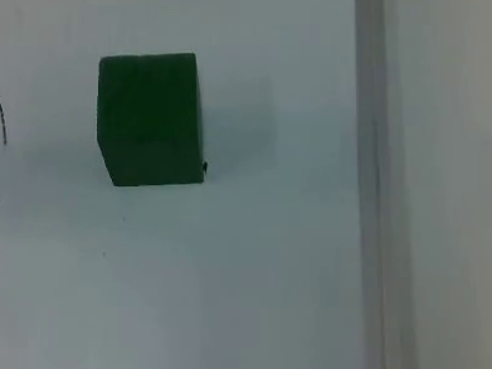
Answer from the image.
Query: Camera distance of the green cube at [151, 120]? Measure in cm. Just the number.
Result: 36
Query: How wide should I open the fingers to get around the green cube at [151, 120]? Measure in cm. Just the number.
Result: 5
